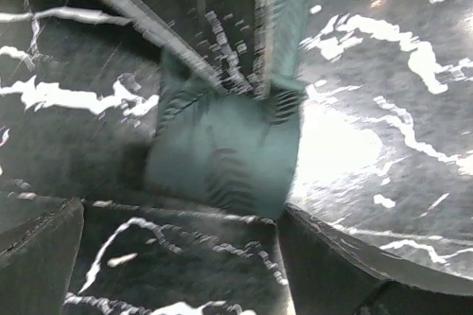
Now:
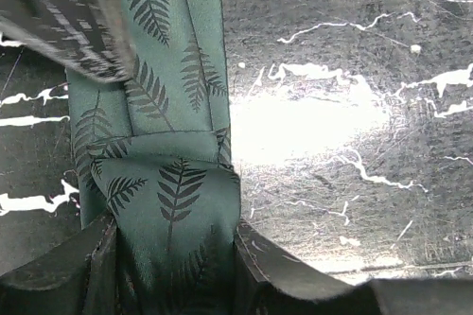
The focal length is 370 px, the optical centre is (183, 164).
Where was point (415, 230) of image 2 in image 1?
[448, 203]
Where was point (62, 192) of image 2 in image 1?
[113, 94]
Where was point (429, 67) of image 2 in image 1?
out of view
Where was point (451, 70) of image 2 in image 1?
out of view
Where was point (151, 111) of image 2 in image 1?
hidden
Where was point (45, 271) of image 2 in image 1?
on the gripper
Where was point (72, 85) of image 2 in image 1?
out of view
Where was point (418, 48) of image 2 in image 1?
out of view
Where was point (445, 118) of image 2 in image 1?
out of view
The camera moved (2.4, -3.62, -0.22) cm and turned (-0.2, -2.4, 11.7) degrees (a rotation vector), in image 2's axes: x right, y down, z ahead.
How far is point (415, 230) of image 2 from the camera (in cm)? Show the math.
In image 1: (448, 203)
Lens distortion: small
Without the rotation = (448, 203) rotated by (0.2, 2.4, -11.7) degrees = (474, 145)
Disparity in y = 145 − 230 = -85 px
Pixels from centre = 145 − 164 = -19 px
Depth = (focal length × move down − pixels from centre × move ahead) ÷ disparity = (370 × (-3.62) − (-19) × (-0.22)) ÷ (-85) = (-1339.4 − 4.18) ÷ (-85) = -1343.58 ÷ (-85) = 15.8 cm
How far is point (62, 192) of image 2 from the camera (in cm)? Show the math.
In image 1: (113, 94)
Lens distortion: small
Without the rotation = (113, 94) rotated by (0.2, 2.4, -11.7) degrees = (116, 107)
Disparity in y = 107 − 192 = -85 px
Pixels from centre = 107 − 164 = -57 px
Depth = (focal length × move down − pixels from centre × move ahead) ÷ disparity = (370 × (-3.62) − (-57) × (-0.22)) ÷ (-85) = (-1339.4 − 12.54) ÷ (-85) = -1351.94 ÷ (-85) = 15.9 cm
